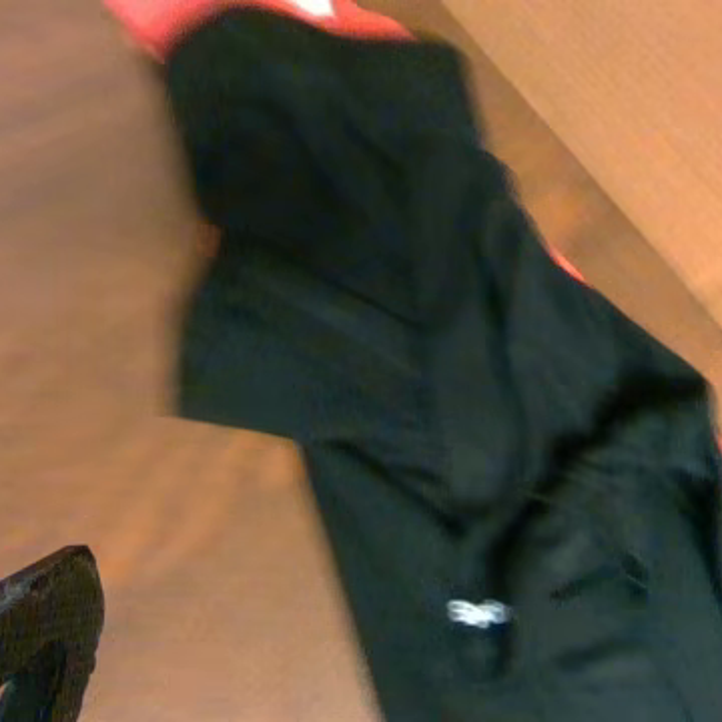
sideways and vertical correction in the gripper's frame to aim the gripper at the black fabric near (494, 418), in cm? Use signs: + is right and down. [3.9, 9.4]
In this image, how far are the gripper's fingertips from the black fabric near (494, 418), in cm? 24.1
